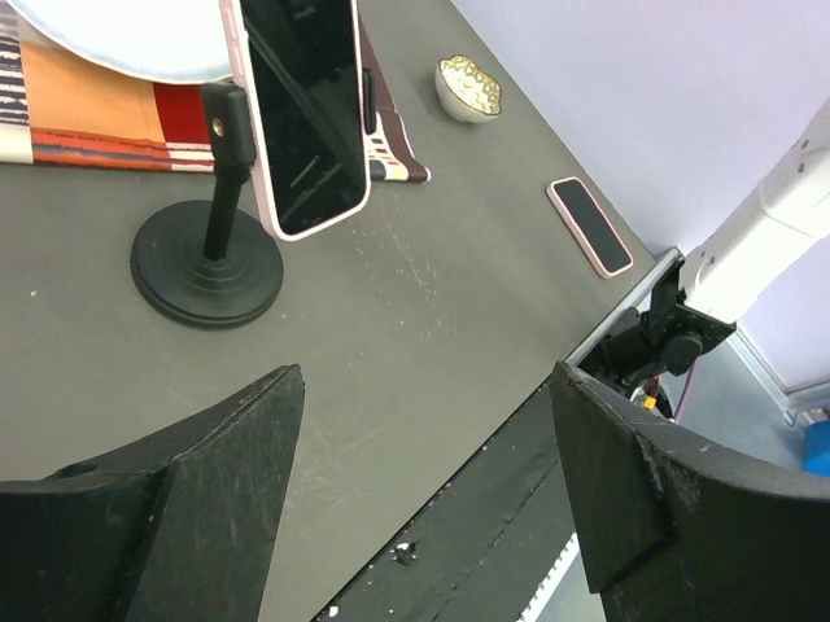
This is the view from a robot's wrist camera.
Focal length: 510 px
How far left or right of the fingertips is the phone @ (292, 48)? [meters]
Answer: Left by 0.061 m
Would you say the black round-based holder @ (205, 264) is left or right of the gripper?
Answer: Left
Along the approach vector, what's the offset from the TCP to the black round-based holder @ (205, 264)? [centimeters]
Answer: About 19.2 cm
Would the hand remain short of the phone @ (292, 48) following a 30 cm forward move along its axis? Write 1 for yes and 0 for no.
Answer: 0
